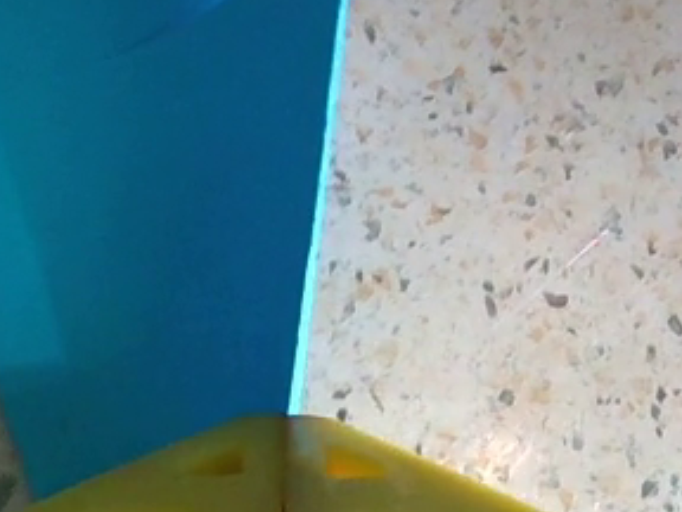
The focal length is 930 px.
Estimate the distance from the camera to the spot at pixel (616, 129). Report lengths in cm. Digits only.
15.2
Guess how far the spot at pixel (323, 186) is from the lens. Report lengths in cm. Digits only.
12.8
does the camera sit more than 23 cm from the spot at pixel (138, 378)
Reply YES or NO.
NO
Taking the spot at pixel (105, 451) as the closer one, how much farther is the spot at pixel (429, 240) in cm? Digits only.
2.4
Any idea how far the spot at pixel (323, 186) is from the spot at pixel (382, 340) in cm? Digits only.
2.2
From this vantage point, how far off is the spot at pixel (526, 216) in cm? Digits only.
14.2
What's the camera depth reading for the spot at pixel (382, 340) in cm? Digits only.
12.8
